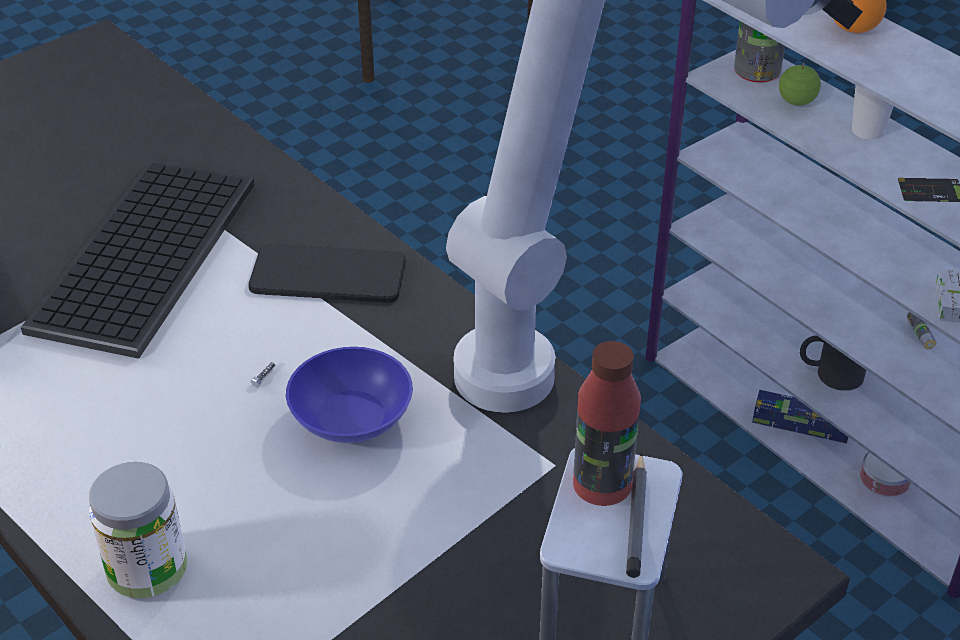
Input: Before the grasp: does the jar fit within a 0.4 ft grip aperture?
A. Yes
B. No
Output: A.
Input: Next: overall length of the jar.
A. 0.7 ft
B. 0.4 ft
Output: B.
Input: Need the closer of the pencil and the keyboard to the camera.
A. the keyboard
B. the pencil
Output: B.
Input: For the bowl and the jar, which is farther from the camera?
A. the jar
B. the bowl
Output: B.
